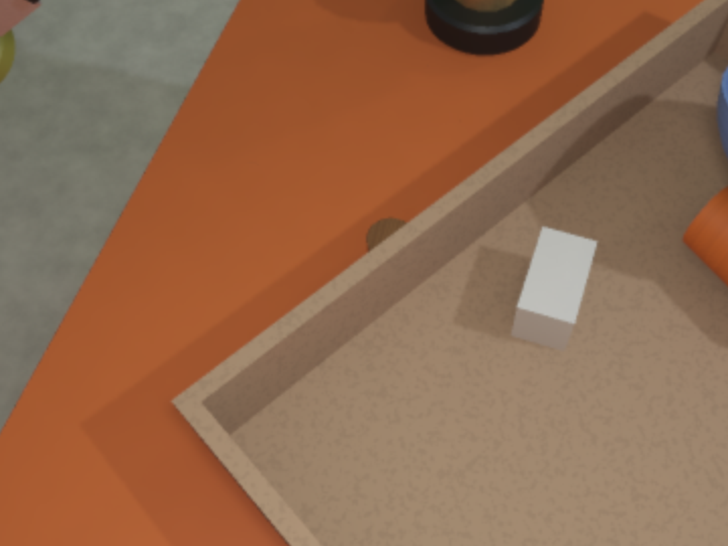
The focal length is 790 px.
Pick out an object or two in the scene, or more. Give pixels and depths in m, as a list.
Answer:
- block (553, 288): 0.574 m

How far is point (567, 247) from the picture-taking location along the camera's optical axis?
591mm

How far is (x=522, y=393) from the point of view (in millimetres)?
583

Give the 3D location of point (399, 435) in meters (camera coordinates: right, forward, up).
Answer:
(0.026, 0.573, -0.119)

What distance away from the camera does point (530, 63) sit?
75.6 centimetres

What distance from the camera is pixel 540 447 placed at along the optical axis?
1.838ft

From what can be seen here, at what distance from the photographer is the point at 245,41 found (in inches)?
31.14

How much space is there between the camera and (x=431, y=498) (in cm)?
54.8

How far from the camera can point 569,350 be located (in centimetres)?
59.8

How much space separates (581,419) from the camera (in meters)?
0.569
